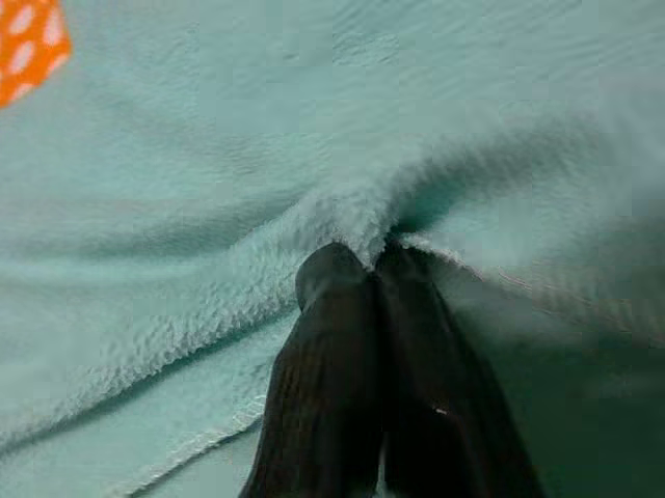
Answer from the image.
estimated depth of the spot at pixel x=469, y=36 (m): 0.088
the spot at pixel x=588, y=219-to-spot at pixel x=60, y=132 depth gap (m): 0.078
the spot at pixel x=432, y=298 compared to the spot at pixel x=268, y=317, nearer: spot at pixel x=432, y=298
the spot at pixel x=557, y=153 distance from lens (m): 0.078
